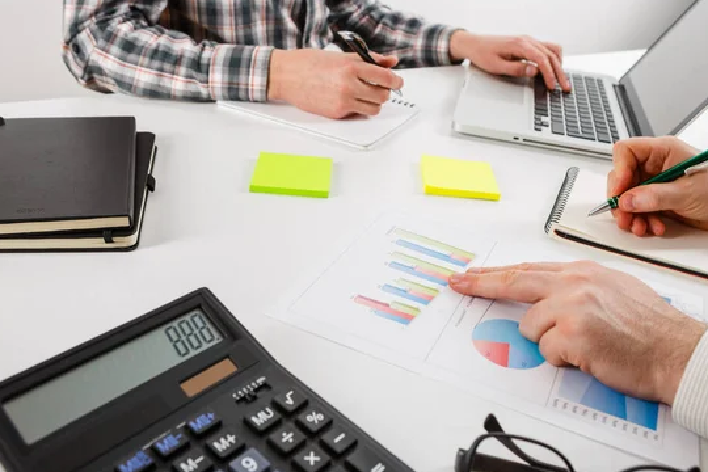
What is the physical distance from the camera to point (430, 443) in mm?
480

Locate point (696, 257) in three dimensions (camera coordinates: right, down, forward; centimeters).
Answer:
(39, 2, 72)

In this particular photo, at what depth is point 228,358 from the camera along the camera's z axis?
49 cm

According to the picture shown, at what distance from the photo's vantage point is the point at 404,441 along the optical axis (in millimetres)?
480

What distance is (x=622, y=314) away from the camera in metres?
0.56

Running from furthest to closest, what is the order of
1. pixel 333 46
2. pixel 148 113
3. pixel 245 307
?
pixel 333 46 > pixel 148 113 > pixel 245 307

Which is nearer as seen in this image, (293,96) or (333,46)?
(293,96)

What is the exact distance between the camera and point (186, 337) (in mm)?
501

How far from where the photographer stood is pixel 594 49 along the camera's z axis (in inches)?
110

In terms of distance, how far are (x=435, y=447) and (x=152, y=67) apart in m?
0.75

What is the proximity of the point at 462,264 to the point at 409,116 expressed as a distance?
1.24ft

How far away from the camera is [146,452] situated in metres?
0.42

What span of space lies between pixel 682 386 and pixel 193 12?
3.30 feet

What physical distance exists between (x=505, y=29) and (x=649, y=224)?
1.99 meters

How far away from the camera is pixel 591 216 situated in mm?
775

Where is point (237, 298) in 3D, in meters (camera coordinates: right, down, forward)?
(-0.11, 0.06, 0.61)

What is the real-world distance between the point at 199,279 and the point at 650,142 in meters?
0.59

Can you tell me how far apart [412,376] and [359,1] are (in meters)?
1.05

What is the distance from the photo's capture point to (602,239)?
2.42 feet

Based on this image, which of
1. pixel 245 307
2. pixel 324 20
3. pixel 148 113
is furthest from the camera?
pixel 324 20

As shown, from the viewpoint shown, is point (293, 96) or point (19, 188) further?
point (293, 96)

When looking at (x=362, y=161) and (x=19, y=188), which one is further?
(x=362, y=161)

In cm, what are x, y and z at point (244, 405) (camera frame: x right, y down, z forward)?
(-8, 12, 46)
